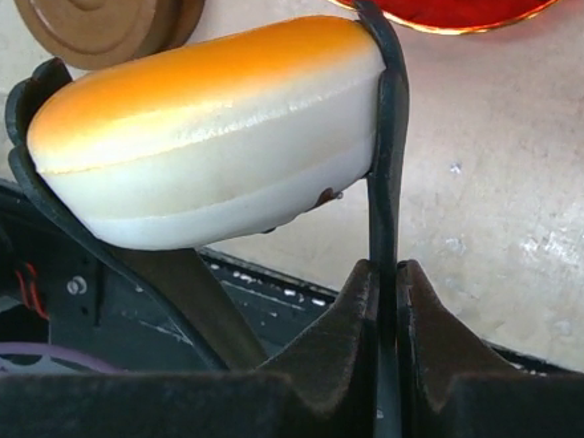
Which of these is closer to the viewer: the point at (329, 352) or the point at (441, 78)? -> The point at (329, 352).
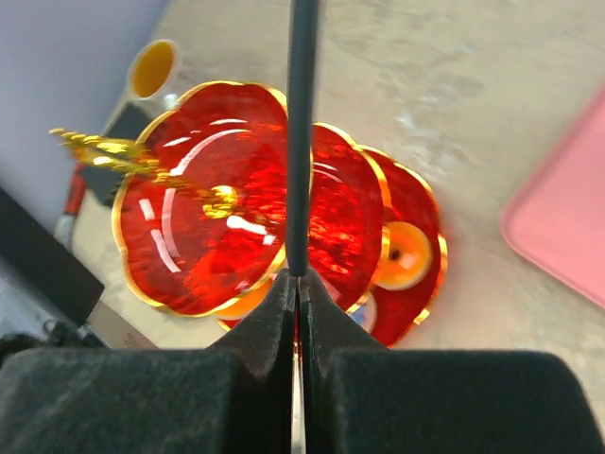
Which of these is closer to the viewer: the point at (524, 157) or the point at (488, 379)? -> The point at (488, 379).
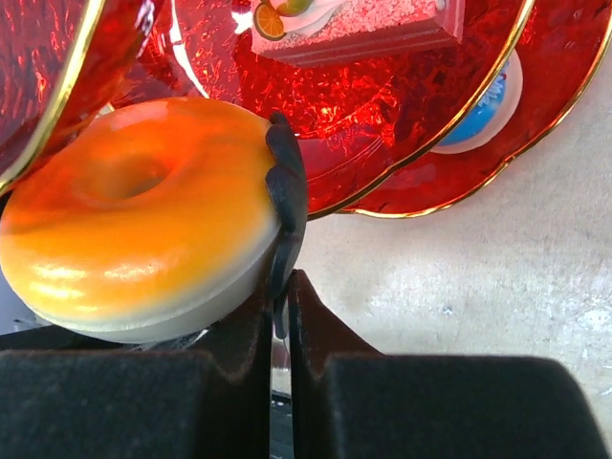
Which of these is closer to the viewer: the point at (208, 138) or the point at (593, 242)? -> The point at (208, 138).
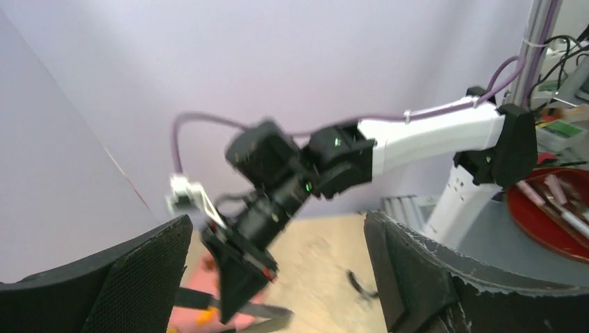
Which of these is closer to the viewer: the point at (217, 196) or the point at (124, 103)? -> The point at (124, 103).
